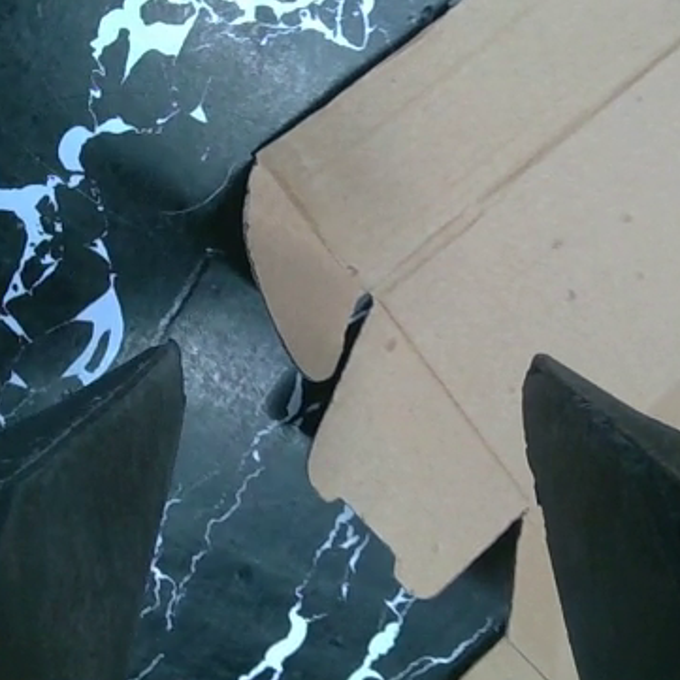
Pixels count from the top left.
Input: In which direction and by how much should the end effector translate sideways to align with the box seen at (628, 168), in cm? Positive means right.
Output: +8.2
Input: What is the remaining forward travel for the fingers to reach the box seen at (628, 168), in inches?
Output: 3.4
